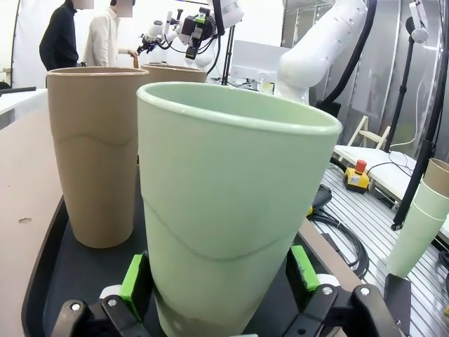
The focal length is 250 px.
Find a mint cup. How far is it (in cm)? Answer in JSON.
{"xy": [234, 159], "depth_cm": 6.8}
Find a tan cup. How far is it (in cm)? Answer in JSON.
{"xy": [92, 101], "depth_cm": 15.0}
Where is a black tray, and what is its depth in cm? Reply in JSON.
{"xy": [71, 270], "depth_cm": 18.1}
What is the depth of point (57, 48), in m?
1.351
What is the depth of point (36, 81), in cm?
197.2
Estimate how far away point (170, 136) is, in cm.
7.2
